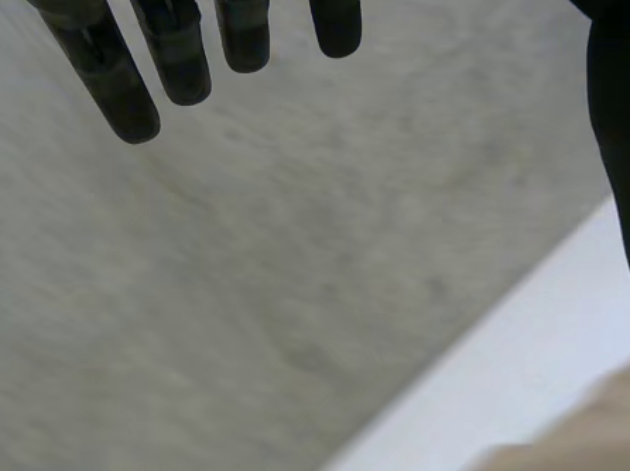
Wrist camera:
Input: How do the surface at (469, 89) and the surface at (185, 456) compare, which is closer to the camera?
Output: the surface at (185, 456)
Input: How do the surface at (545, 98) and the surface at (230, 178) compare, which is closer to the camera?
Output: the surface at (230, 178)
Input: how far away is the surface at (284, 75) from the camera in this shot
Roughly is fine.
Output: ~651 mm
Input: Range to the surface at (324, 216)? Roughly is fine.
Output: ~632 mm
